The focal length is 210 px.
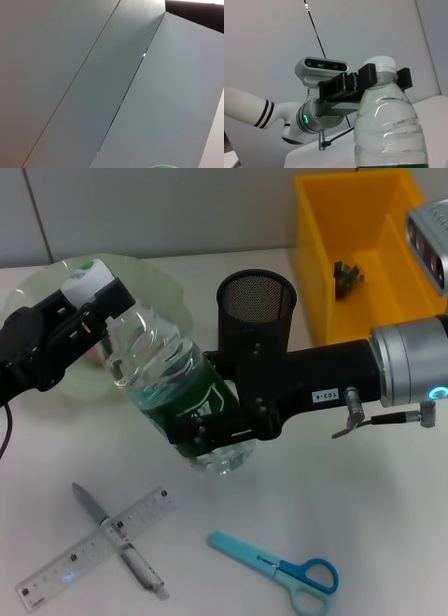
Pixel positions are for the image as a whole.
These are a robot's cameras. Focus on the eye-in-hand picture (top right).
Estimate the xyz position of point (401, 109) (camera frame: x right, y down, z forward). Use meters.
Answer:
(0.045, 0.017, 0.150)

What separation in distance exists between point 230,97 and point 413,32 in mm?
613

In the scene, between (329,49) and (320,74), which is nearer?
(320,74)

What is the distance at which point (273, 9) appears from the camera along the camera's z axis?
67.8 centimetres

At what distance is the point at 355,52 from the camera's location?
2.430ft

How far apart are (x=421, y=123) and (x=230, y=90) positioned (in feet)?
1.69

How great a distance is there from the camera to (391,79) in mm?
168

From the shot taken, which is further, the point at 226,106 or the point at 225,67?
the point at 225,67

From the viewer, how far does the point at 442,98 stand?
749mm

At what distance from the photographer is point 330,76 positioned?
35.0 centimetres

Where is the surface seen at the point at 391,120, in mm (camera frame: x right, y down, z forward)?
(37, 25, 146)

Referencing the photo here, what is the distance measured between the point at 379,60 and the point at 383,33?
59.8 cm

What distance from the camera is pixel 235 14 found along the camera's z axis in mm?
666

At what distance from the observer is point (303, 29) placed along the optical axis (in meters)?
0.70

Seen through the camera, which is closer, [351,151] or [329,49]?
[351,151]

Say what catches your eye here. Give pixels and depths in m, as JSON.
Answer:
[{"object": "bottle", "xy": [387, 119], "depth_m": 0.147}]

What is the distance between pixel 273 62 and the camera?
0.71 meters
